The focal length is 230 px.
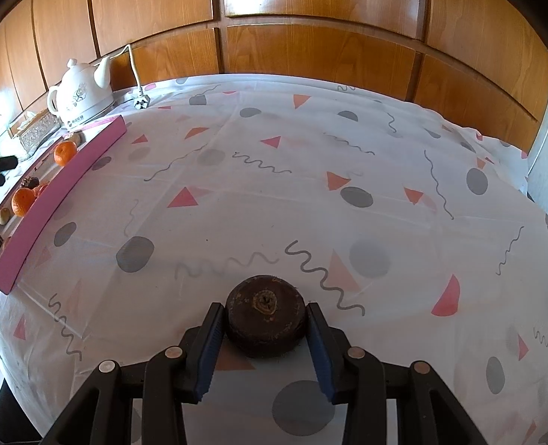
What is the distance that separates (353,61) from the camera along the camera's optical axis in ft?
1.10

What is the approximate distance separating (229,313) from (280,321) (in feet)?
0.08

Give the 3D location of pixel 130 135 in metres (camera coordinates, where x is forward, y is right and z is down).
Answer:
(0.276, -0.209, -0.135)

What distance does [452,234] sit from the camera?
0.540ft

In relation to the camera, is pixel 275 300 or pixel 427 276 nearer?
pixel 275 300

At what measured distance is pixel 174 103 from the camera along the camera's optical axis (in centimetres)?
32.3

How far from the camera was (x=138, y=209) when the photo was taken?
0.17 meters

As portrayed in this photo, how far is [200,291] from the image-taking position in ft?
0.42

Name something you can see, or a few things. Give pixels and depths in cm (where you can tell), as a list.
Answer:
- box (63, 184)
- patterned tablecloth (306, 173): 21.0 cm

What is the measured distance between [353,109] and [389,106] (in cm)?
12.6

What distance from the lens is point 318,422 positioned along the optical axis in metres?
0.08

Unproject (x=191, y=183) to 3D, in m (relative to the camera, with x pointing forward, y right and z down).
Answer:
(0.198, -0.074, -0.037)

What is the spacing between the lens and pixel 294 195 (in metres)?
0.19

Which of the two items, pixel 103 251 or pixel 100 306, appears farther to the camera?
pixel 103 251

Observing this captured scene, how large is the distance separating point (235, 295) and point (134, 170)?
19.7 centimetres

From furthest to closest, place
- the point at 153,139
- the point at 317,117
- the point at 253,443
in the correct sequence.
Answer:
the point at 317,117 → the point at 153,139 → the point at 253,443

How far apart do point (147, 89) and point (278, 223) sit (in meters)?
0.50

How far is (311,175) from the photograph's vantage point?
0.686ft
